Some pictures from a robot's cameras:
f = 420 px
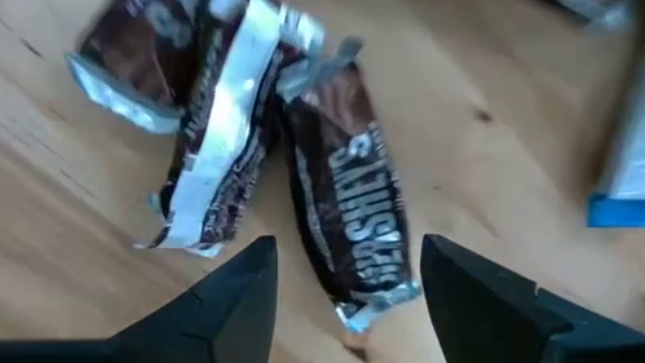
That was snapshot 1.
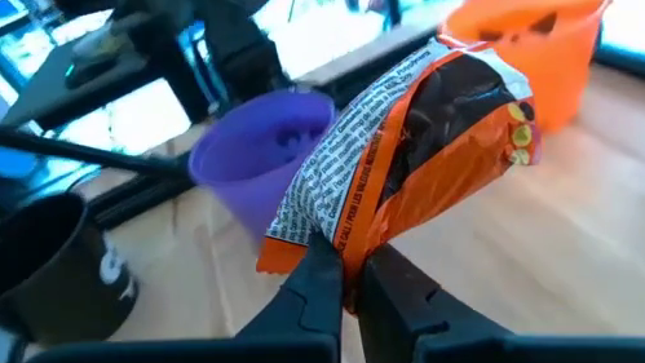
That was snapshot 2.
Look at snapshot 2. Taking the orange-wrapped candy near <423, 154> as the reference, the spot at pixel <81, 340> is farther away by 0.320 m.
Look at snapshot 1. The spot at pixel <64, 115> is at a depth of 0.110 m.
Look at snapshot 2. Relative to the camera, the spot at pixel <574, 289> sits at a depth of 0.312 m.
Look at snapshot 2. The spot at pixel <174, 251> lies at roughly 0.497 m from the camera.
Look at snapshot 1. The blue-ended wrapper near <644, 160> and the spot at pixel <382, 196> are 0.082 m apart.
